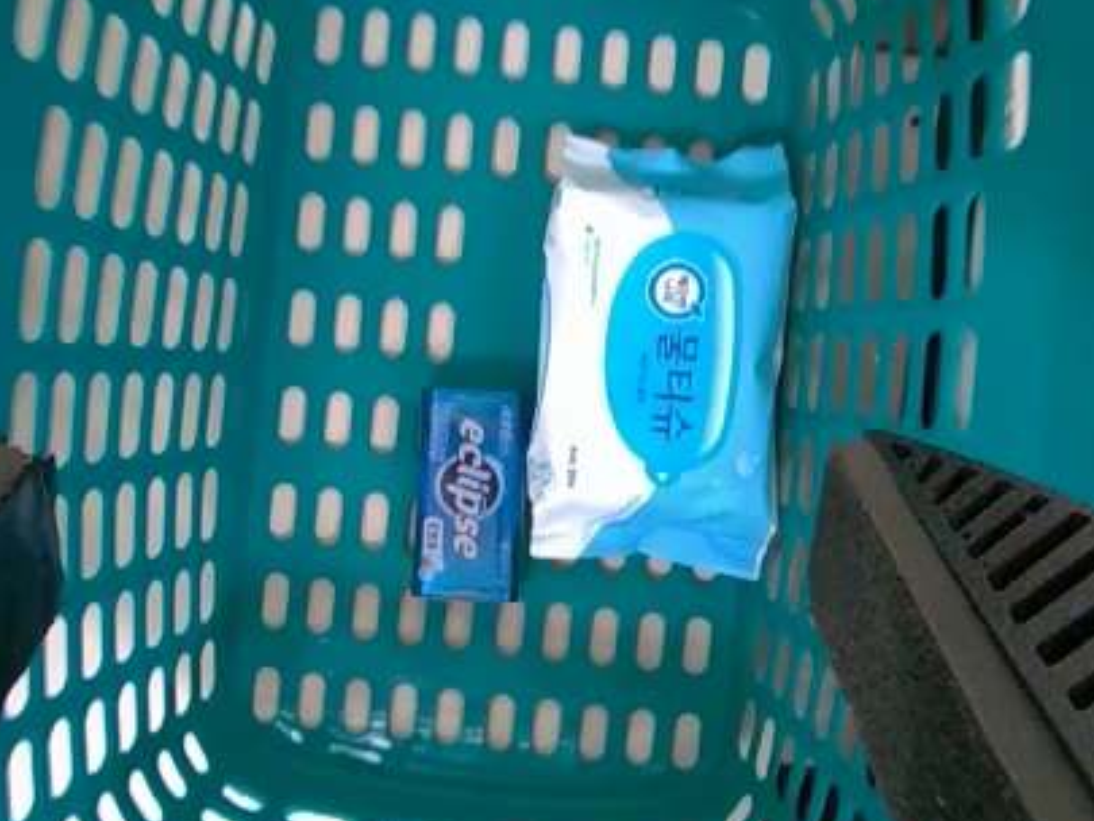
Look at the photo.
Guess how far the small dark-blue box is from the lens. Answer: approx. 38.1 cm
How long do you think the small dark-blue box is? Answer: approx. 7.5 cm
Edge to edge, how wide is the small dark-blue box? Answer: approx. 3.7 cm
